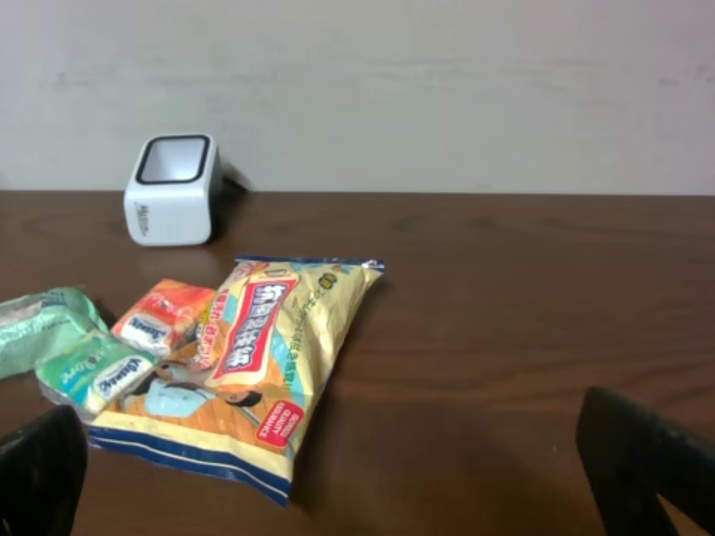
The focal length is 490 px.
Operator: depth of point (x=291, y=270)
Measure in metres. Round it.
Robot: 0.36 m
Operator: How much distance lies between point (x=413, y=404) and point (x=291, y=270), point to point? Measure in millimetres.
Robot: 130 mm
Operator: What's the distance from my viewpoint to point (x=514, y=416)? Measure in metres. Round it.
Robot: 0.31 m
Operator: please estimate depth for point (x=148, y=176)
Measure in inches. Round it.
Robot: 19 in
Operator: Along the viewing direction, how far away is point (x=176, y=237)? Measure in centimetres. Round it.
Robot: 49 cm
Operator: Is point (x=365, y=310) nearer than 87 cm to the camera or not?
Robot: yes
